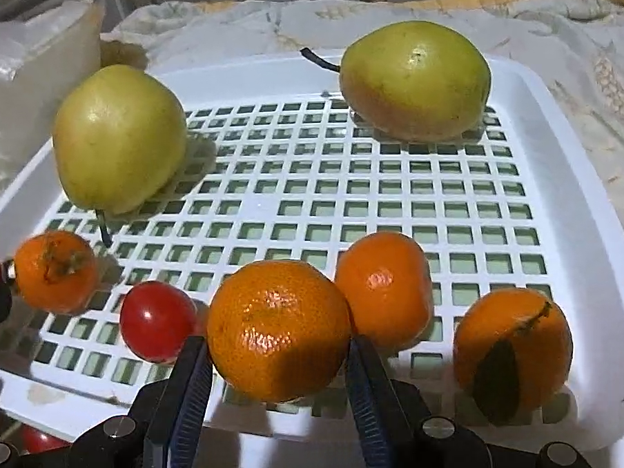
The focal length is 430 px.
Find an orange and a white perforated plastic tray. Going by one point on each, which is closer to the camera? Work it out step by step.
Orange: at (278, 320), depth ≈ 10.6 cm
White perforated plastic tray: at (282, 174), depth ≈ 22.0 cm
Compare the depths: 10.6 < 22.0
Answer: orange
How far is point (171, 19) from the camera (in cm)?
42.0
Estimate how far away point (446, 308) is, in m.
0.147
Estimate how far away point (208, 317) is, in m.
0.117
